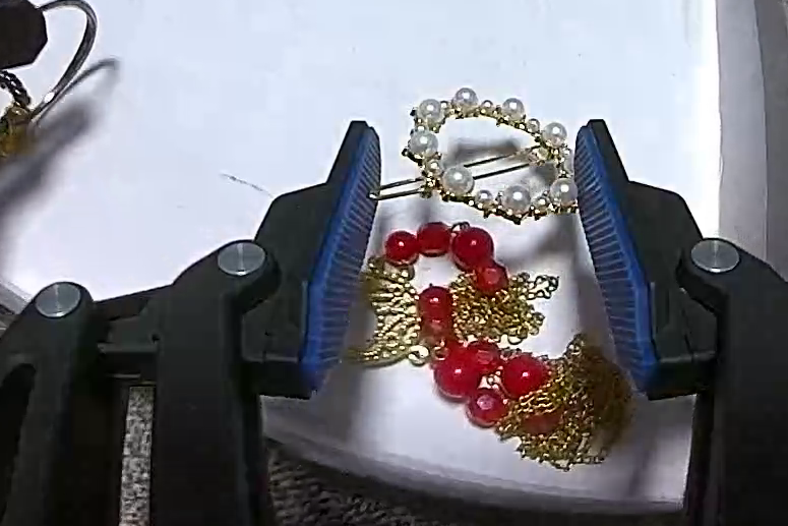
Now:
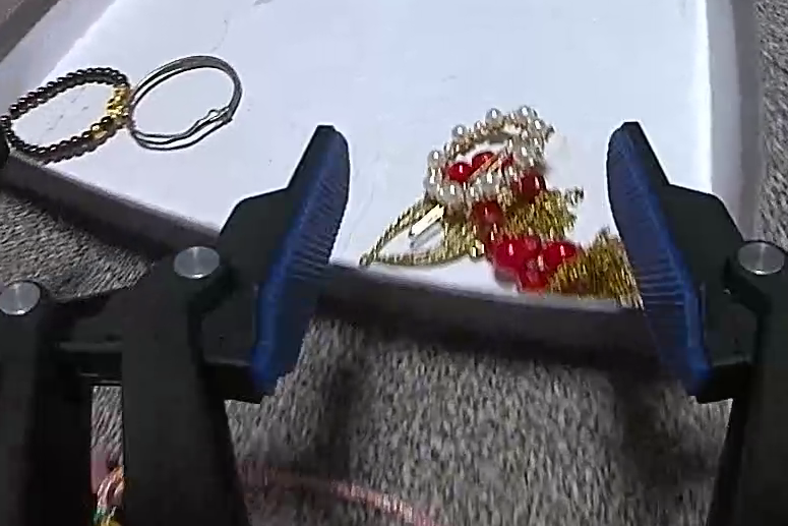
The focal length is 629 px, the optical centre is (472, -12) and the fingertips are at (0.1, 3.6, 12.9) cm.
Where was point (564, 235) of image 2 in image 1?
[527, 344]
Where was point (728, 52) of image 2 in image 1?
[744, 74]
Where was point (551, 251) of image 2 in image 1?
[514, 370]
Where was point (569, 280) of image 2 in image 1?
[535, 412]
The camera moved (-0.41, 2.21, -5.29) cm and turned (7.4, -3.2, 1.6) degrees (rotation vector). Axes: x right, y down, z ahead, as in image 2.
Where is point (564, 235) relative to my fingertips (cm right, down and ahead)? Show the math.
In image 1: (527, 344)
Lens distortion: too large to triangulate
Depth by eye ≈ 16.1 cm
Right of the camera ≈ 2.5 cm
Down from the camera ≈ 6.7 cm
From the fingertips = (right, down, depth) − fingertips = (2.5, 6.7, 16.1) − (0.1, 3.6, 12.9) = (2.4, 3.1, 3.2) cm
Would the fingertips close on that exact spot? no
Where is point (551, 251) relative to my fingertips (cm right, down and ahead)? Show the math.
In image 1: (514, 370)
Lens distortion: too large to triangulate
Depth by eye ≈ 15.4 cm
Right of the camera ≈ 2.1 cm
Down from the camera ≈ 6.9 cm
From the fingertips = (right, down, depth) − fingertips = (2.1, 6.9, 15.4) − (0.1, 3.6, 12.9) = (2.0, 3.3, 2.5) cm
Would the fingertips close on that exact spot? no
